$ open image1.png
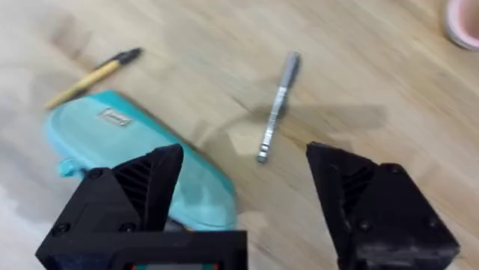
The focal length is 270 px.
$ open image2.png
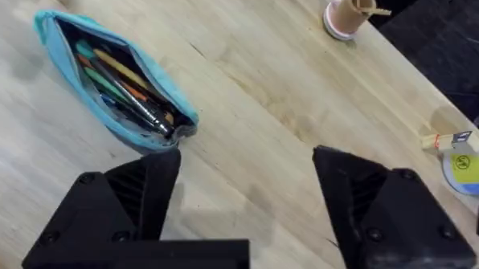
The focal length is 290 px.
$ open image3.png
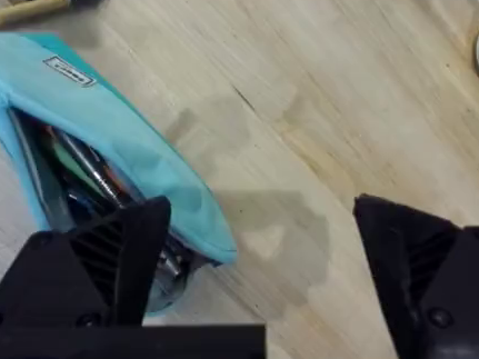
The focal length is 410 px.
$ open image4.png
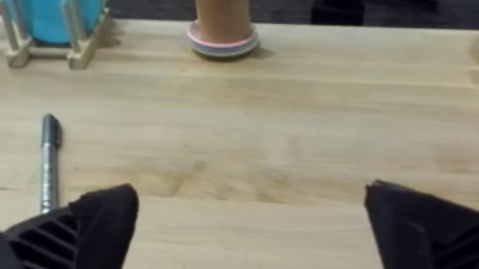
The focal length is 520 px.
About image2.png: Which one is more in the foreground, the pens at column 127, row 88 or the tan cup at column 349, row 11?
the pens
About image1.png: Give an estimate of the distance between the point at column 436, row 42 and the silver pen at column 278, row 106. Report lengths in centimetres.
20.8 cm
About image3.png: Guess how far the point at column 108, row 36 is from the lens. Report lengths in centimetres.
35.2 cm
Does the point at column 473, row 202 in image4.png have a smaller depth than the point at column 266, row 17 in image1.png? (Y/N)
N
